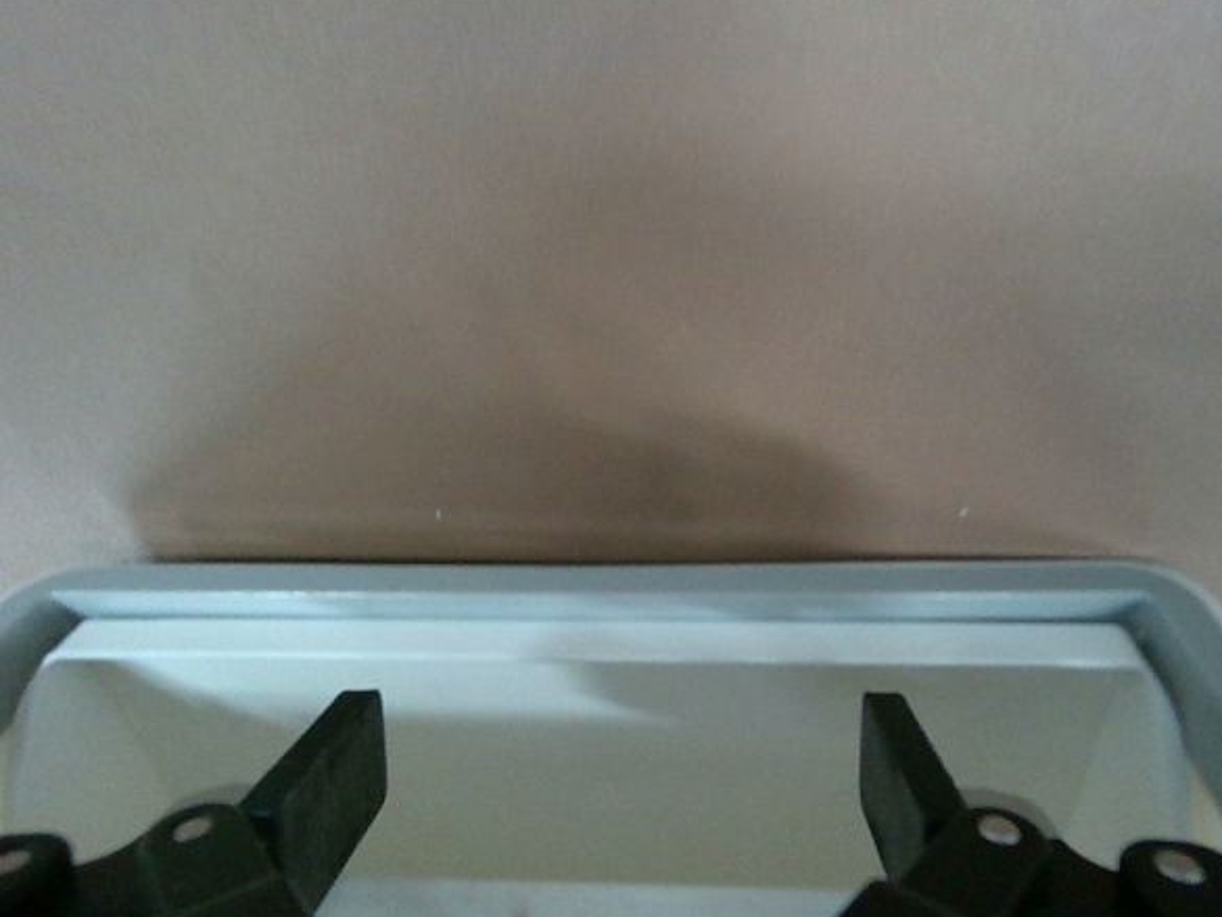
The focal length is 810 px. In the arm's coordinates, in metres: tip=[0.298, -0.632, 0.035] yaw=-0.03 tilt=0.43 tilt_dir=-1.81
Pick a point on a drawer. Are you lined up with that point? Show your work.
Drawer: at (629, 594)
Where the gripper would land: (634, 678)
Gap right in the picture ≈ -0.002 m
Gap up in the picture ≈ 0.013 m
Picture right, in the arm's axes = (cos(yaw), sin(yaw)) = (cos(-0.03), sin(-0.03)) = (1.000, -0.030)
Picture up, in the arm's axes = (-sin(yaw), cos(yaw)) = (0.030, 1.000)
Move = gap right * picture right + gap up * picture up = -0.002 * (1.000, -0.030) + 0.013 * (0.030, 1.000) = (-0.002, 0.013) m
Target = tip + move = (0.298, -0.632) + (-0.002, 0.013) = (0.296, -0.619) m
Length of the move = sqrt((-0.002)^2 + 0.013^2) = 0.013 m
Lined up (within 0.02 m)? 0.013 < 0.02, so yes
